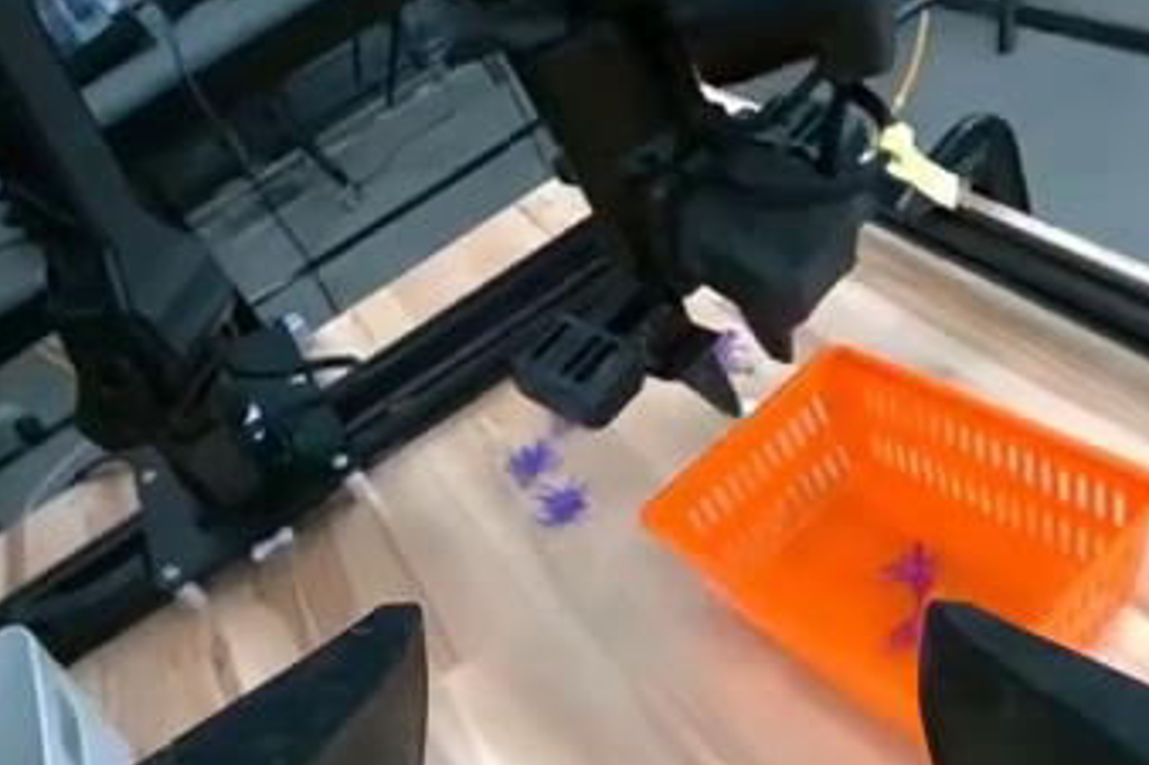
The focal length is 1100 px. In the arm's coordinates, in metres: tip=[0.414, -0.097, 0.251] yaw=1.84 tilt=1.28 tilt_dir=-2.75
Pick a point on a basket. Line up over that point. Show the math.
Basket: at (878, 477)
Where the gripper would land: below the picture
Gap right in the picture: about 0.019 m
Gap up in the picture: about 0.281 m
Picture right, in the arm's axes = (cos(yaw), sin(yaw)) = (cos(1.84), sin(1.84)) = (-0.266, 0.964)
Picture up, in the arm's axes = (-sin(yaw), cos(yaw)) = (-0.964, -0.266)
Move = gap right * picture right + gap up * picture up = 0.019 * (-0.266, 0.964) + 0.281 * (-0.964, -0.266) = (-0.276, -0.056) m
Goal = tip + move = (0.414, -0.097) + (-0.276, -0.056) = (0.138, -0.153) m
Distance to move = sqrt((-0.276)^2 + (-0.056)^2) = 0.282 m
Already lined up (within 0.02 m)? 0.282 >= 0.02, so no
